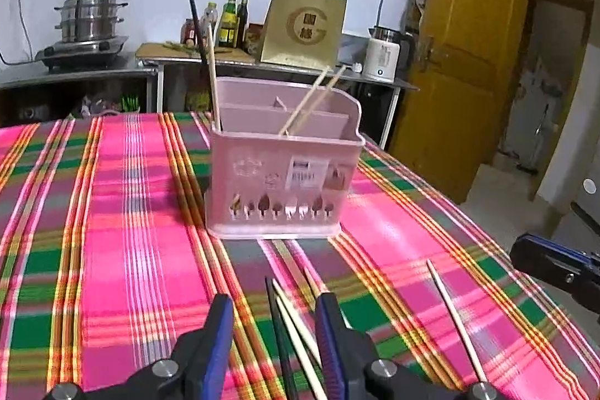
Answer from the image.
Ignore everything else; how wide is the pink divided utensil holder? Measure in cm. Tell me briefly. Answer: Looks like 13.8 centimeters.
Camera-to-pale chopstick seen at x=435, y=275 range? Measure in cm. Answer in a sentence. Answer: The camera is 32.9 centimeters from the pale chopstick seen at x=435, y=275.
depth from camera for the pink divided utensil holder
Measure in cm. Tell me briefly. Answer: About 31.8 centimeters from the camera.
I'd like to know the distance between the pink divided utensil holder seen at x=272, y=186 and the pale chopstick seen at x=435, y=275. Measure in cm. Tell me briefly. Answer: Straight line: 19.6 centimeters.
